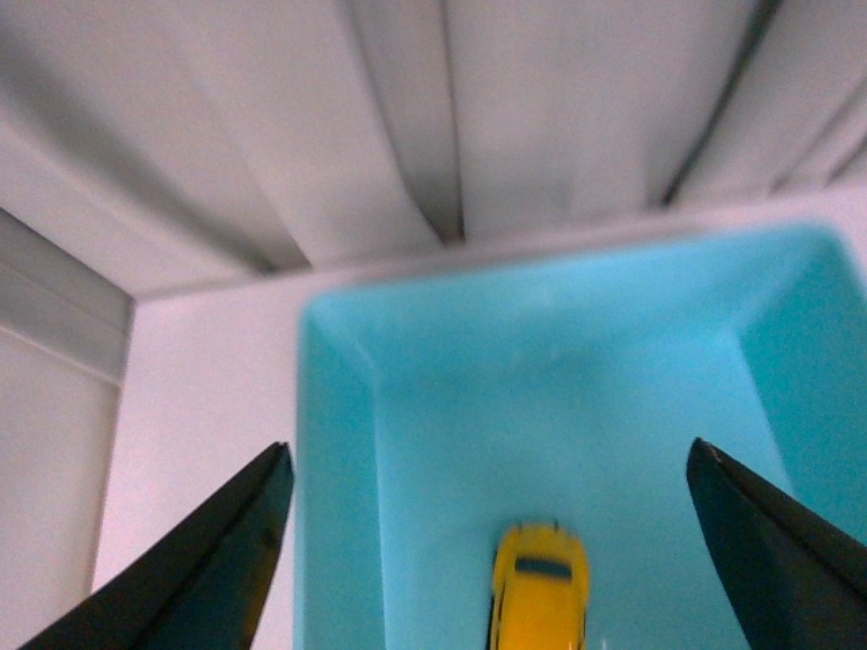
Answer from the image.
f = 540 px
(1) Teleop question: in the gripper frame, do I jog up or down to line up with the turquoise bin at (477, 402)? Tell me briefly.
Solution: It's down.
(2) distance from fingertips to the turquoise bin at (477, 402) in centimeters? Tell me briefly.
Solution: Distance from the fingertips to the turquoise bin: 22.2 centimeters.
